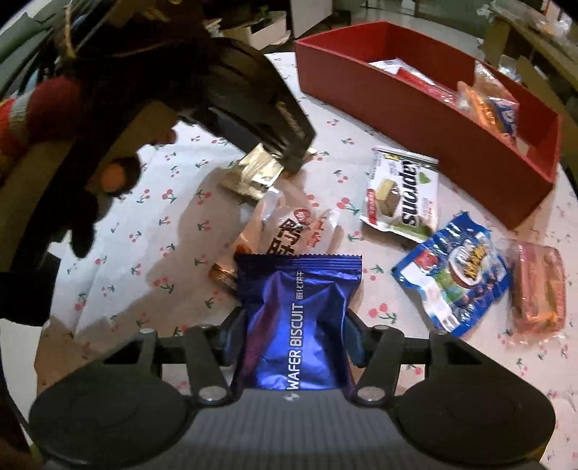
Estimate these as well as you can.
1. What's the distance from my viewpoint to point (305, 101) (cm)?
about 27 cm
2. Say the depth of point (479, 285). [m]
about 0.15 m
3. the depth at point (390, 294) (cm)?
about 17 cm
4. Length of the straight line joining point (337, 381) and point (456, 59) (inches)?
about 15 in
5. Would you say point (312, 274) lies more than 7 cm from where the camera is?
yes
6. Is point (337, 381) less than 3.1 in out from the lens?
no
